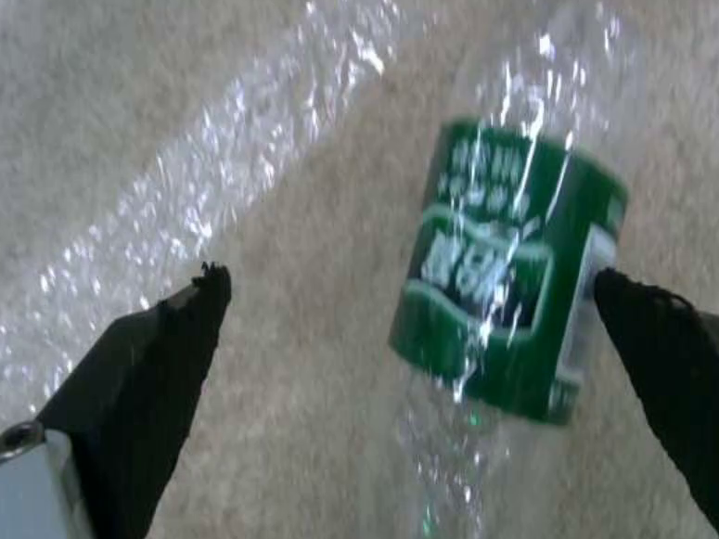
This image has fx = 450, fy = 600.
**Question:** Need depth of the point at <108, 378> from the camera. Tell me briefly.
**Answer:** 3.1 in, roughly.

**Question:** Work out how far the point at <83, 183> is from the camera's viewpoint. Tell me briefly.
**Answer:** Looks like 8.4 in.

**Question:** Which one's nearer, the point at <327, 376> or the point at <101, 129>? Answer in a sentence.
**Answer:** It looks like the point at <327, 376> is nearer.

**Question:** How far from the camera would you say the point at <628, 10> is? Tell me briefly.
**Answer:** Around 6.9 in.

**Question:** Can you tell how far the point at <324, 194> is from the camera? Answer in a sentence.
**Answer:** It's roughly 7.4 in from the lens.

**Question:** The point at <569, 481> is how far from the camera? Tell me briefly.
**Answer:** Approximately 5.9 in.

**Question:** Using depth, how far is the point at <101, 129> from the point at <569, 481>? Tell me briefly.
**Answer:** About 9.0 in.

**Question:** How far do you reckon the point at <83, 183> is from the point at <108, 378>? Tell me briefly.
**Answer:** Close to 6.5 in.

